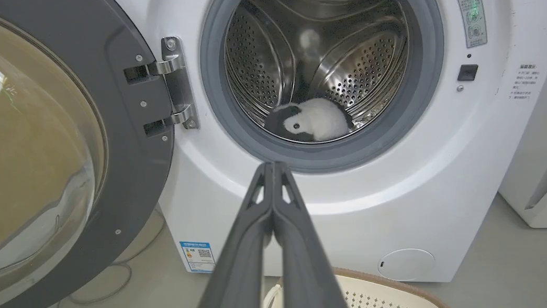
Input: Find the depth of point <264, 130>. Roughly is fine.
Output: Roughly 0.52 metres.
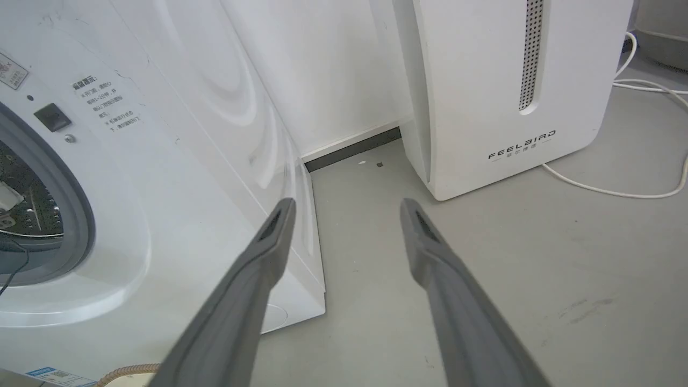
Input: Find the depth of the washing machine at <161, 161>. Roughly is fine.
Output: Roughly 0.26 metres.
